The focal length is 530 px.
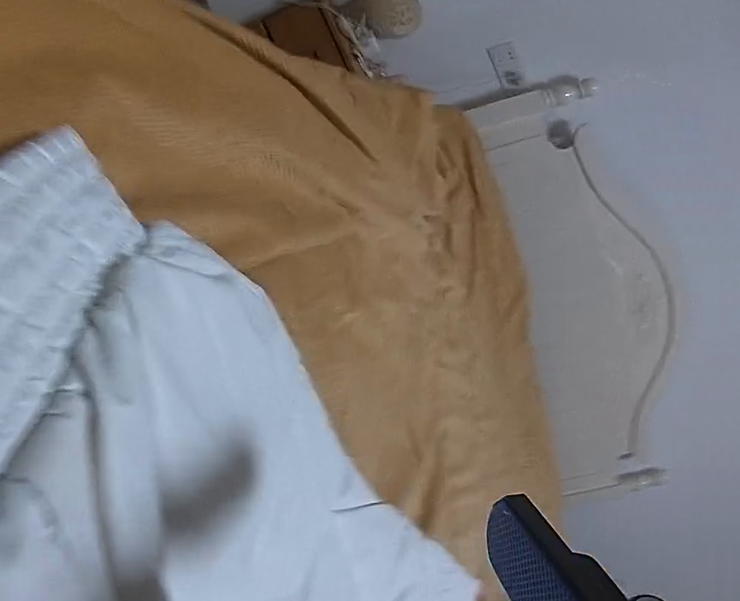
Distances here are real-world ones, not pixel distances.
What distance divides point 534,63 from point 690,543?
2.01 meters

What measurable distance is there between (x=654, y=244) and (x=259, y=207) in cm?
165.9

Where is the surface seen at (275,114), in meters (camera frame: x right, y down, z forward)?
(-0.061, -0.128, 0.345)

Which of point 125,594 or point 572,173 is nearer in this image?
point 125,594

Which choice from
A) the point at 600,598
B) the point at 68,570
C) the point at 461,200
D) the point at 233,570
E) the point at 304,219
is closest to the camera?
the point at 600,598

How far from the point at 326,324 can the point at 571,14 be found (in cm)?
163.1

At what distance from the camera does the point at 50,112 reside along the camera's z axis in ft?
0.52

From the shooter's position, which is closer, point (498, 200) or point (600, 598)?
point (600, 598)

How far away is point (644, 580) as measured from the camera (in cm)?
194.3

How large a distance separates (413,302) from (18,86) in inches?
19.83

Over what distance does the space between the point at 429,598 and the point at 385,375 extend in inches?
7.52

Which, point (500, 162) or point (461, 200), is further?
point (500, 162)

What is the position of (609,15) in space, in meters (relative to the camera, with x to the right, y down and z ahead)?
(0.824, -0.930, 1.439)

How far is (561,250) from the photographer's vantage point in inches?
65.44

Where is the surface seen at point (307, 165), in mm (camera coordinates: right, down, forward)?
(-43, -98, 376)

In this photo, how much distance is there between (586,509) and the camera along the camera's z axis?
6.255 ft

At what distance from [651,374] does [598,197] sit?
65.1cm

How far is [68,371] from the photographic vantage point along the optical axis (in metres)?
0.11

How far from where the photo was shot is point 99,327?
4.97 inches

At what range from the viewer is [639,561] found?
192.7 cm

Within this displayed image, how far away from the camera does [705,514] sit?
1.81m

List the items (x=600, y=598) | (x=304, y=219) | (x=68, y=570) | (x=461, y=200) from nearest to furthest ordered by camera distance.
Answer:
1. (x=600, y=598)
2. (x=68, y=570)
3. (x=304, y=219)
4. (x=461, y=200)

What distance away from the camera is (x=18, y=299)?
0.336 ft
